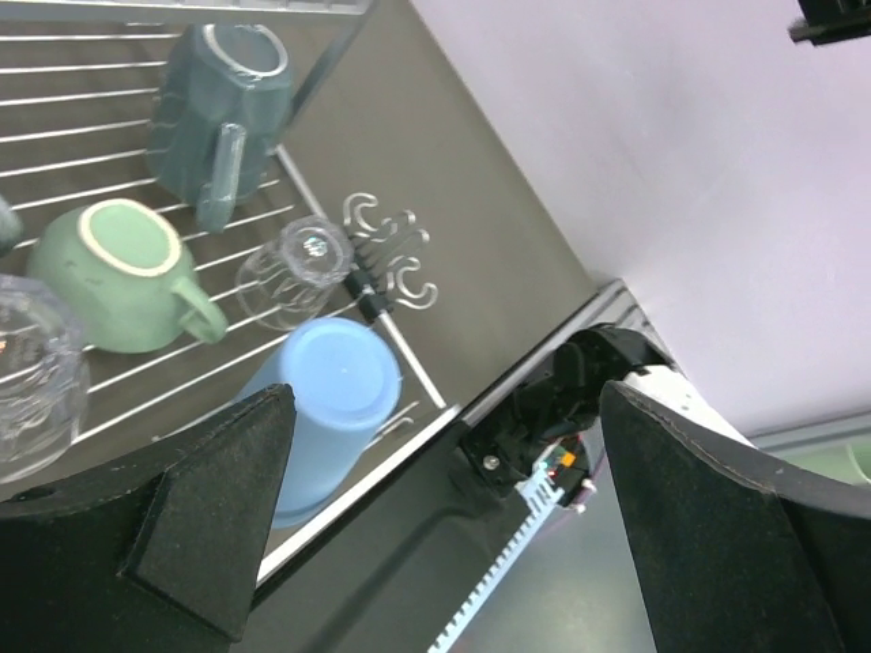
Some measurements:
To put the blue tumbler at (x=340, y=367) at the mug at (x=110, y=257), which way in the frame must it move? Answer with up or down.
up
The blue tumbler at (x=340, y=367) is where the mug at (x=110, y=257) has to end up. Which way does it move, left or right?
right
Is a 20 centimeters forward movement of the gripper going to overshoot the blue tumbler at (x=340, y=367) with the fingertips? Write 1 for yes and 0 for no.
1
